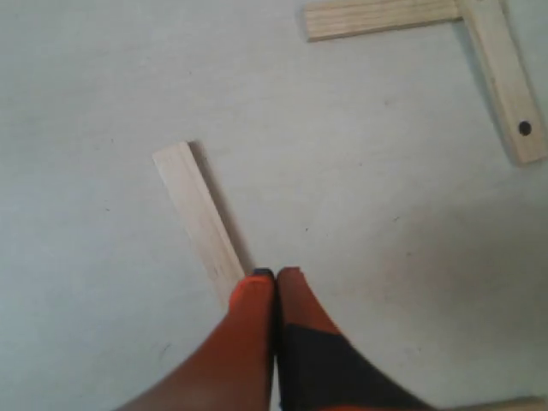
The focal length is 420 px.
Looking at this photo, is the surface at column 275, row 317 farther from the camera than the surface at column 229, row 207? (Y/N) N
What's the depth to the surface at column 438, row 24? Reply in plain English. The range from the camera to the surface at column 438, row 24 is 22.5 centimetres.
Along the viewing direction, how far away is the surface at column 281, row 358? Reply in plain English. Seen from the camera, the surface at column 281, row 358 lies at a depth of 9.8 centimetres.
How far apart are the surface at column 229, row 207 and the surface at column 187, row 217 in real space, point to point? Reply in plain English. The Euclidean distance from the surface at column 229, row 207 to the surface at column 187, row 217 measures 2.0 centimetres.
Work out how far the surface at column 187, row 217 is from the camera's viewpoint. Reply in plain English. The scene depth at the surface at column 187, row 217 is 20.0 centimetres.
Would you say the surface at column 493, row 375 lies more than 8 centimetres from where the camera is? (Y/N) Y
Quick one: depth of the surface at column 520, row 41? Reply in plain English. From where the picture was taken, the surface at column 520, row 41 is about 23.2 centimetres away.
